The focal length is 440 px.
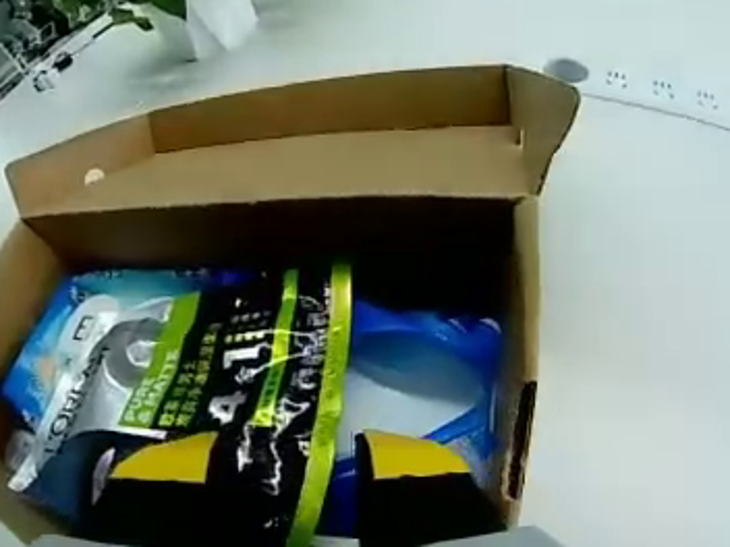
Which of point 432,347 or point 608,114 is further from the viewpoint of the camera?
point 608,114

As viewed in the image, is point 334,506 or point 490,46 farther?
point 490,46

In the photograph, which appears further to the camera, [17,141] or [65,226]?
[17,141]

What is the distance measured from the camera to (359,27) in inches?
17.26

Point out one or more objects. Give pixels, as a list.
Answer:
- open cardboard shoe box [270,148]
- power strip [702,102]

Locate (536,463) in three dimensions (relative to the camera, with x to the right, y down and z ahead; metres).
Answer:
(0.076, 0.081, 0.165)

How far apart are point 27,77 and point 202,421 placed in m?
1.578

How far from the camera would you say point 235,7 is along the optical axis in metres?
0.493

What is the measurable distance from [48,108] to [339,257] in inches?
33.64

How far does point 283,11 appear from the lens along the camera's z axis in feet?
1.790

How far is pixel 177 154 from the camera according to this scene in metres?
0.316

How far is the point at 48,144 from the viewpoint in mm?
529

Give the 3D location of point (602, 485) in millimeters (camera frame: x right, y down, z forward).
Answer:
(104, 90, 150)

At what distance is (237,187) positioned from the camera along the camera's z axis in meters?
0.190

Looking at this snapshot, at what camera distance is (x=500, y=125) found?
0.256m

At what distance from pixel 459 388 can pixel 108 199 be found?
0.202m

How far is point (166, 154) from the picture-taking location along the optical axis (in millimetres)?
324

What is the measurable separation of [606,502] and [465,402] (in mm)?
92
